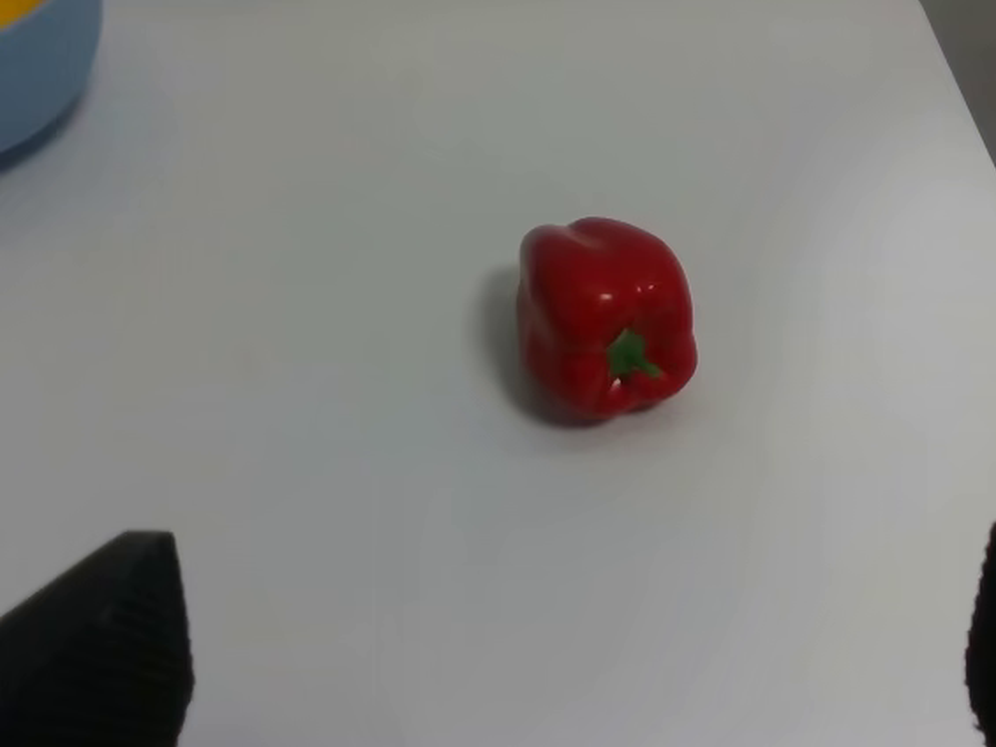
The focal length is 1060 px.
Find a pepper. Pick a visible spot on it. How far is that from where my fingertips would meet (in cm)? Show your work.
Where the fingertips would meet: pixel (601, 614), depth ≈ 12.0 cm
Pepper: pixel (603, 344), depth ≈ 42.9 cm
Forward = object depth - fingertip depth = 42.9 - 12.0 = 30.9 cm
Right of the fingertips ≈ 1.3 cm
Down from the fingertips ≈ -3.0 cm
Total distance = √(forward² + right² + down²) = √(30.9² + 1.3² + (-3.0)²) = 31.1 cm
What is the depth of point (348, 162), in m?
0.549
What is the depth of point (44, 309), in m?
0.476
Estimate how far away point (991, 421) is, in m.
0.459
